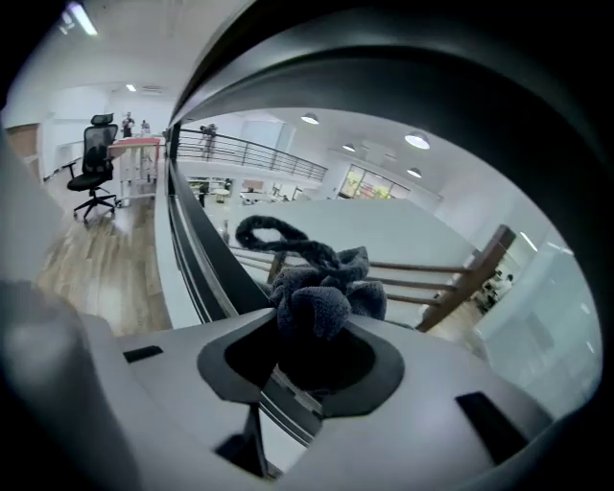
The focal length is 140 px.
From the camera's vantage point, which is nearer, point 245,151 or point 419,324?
point 419,324

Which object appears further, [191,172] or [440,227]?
[191,172]

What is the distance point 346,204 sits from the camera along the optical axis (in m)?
1.544

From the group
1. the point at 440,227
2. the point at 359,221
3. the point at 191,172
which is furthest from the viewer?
the point at 191,172

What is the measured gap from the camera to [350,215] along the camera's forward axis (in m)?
1.532

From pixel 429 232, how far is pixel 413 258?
0.902 ft

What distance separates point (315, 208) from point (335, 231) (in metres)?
0.405

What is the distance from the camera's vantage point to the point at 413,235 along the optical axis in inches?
45.38

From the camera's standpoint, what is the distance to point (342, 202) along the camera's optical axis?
156.7 centimetres

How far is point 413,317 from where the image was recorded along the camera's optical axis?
1.178 meters

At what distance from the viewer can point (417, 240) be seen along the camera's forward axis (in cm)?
112.9

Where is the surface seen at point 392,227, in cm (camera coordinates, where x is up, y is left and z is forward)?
(13.7, -83.4, 126.6)

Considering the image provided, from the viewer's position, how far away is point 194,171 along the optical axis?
338.5 cm

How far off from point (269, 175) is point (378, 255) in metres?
5.352

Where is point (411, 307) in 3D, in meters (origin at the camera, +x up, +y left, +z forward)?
(-0.658, -1.056, 1.196)

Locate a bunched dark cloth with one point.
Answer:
(321,287)

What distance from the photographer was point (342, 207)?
157.9cm

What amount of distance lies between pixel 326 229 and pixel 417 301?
4.159 feet
